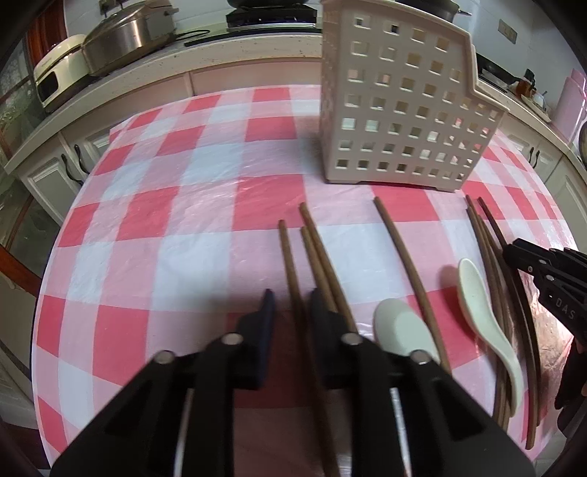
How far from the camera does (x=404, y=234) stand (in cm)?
15.6

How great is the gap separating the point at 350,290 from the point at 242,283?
0.219 ft

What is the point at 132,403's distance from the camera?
0.040m

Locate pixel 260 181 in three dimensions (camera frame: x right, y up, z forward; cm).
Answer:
(-2.7, 5.0, 18.4)

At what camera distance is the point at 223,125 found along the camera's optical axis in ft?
0.797

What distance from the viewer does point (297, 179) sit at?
7.29 inches

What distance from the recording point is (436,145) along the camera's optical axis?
5.45 inches

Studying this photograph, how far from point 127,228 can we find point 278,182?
14.1 centimetres

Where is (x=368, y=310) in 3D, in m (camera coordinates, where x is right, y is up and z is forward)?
(0.046, -0.042, 0.126)

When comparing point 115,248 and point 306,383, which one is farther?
point 115,248

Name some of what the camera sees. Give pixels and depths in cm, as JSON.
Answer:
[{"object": "basket", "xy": [400, 99], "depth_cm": 11.2}]

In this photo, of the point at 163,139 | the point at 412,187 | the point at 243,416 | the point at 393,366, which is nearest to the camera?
the point at 393,366

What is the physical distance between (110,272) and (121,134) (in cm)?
28.0

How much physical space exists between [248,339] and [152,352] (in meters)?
0.086

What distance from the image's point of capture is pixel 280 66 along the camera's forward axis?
285 mm

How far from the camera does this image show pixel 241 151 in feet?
0.688

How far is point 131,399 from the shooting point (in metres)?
0.041
